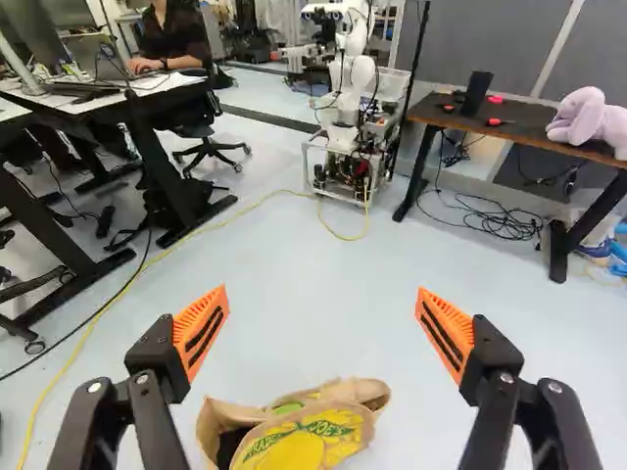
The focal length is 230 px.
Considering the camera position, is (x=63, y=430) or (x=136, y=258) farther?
(x=136, y=258)

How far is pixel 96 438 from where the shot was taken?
3.33 inches

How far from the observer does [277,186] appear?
182.0 centimetres

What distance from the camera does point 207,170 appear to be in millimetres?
2020

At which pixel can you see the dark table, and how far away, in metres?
(524,113), 1.123 metres

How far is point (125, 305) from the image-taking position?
1.100 metres

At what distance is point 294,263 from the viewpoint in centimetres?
127.3

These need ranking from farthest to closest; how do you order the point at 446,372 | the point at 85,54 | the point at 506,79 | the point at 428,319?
the point at 506,79
the point at 85,54
the point at 446,372
the point at 428,319

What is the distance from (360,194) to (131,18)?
601.7 centimetres

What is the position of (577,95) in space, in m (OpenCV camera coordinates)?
(0.909, -0.532, 0.802)

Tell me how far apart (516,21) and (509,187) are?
90.8cm

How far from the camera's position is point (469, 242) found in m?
1.382

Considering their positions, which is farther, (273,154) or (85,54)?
(273,154)

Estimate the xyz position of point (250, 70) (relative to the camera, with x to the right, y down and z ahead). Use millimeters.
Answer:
(-1568, -3731, 5015)

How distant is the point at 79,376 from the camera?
0.874 metres

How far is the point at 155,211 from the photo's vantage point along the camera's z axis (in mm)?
1319

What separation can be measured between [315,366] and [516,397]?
91.5 centimetres

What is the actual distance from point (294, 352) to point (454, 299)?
77.8 centimetres
